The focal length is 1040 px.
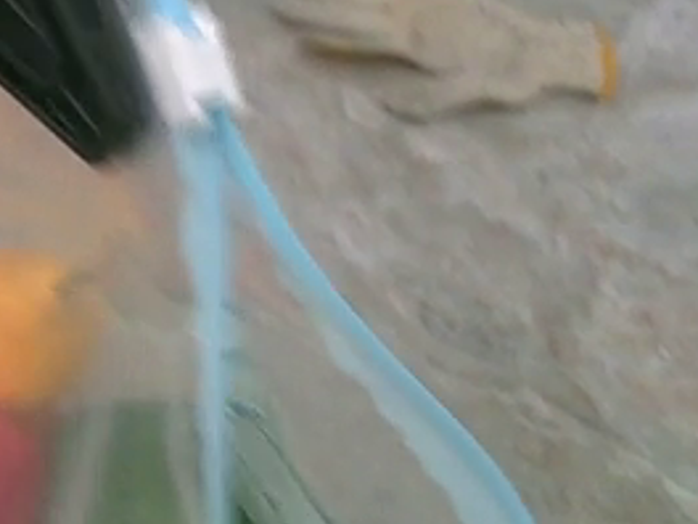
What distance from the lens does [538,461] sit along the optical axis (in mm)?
521

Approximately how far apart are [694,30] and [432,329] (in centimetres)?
39.3

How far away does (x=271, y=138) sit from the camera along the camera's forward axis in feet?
2.061

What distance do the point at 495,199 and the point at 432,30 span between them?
151 mm

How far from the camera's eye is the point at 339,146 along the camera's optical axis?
2.091ft

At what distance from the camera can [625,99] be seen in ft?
2.390

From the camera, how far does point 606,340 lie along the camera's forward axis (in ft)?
1.915

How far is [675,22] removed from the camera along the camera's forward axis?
2.640ft

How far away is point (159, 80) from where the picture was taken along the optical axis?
0.462 ft

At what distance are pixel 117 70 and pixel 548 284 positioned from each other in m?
0.474

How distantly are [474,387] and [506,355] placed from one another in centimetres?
3.0

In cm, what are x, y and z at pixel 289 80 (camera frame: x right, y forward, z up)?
(-3.9, 66.7, 11.7)

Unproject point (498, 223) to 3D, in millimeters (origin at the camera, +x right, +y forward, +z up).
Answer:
(89, 623, 23)

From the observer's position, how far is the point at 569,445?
1.744ft

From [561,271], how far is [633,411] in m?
0.096

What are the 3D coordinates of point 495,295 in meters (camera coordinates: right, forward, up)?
(0.082, 0.586, -0.019)

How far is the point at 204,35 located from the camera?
0.456 ft

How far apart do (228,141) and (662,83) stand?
0.666 m
